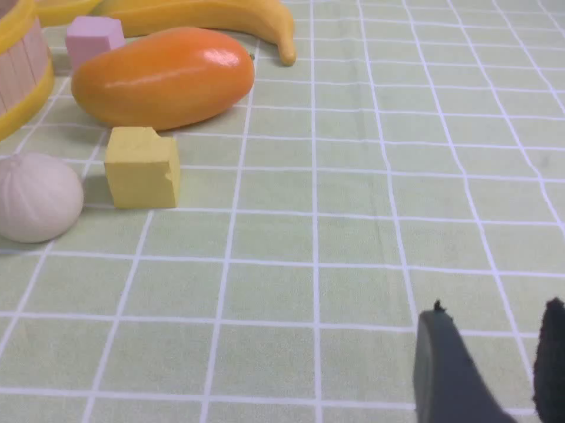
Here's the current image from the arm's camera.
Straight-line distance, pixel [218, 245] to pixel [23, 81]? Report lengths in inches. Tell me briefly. In the real scene, pixel [218, 245] and pixel [23, 81] are separated by 7.6 inches, point to point.
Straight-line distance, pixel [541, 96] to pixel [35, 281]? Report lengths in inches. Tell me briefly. In the real scene, pixel [541, 96] and pixel [35, 281] are separated by 14.6 inches, point to point.
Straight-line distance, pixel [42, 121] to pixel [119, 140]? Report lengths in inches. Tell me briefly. In the real scene, pixel [42, 121] and pixel [119, 140] are separated by 4.3 inches, point to point.
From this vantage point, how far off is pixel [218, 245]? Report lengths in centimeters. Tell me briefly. From where the picture was taken, pixel [218, 245] is about 29.5 centimeters away.
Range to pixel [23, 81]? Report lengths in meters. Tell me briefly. The distance from the camera to pixel [23, 81] is 0.371 meters.
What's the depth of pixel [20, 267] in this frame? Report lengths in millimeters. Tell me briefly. The distance between the lens and pixel [20, 267] is 281 millimeters.
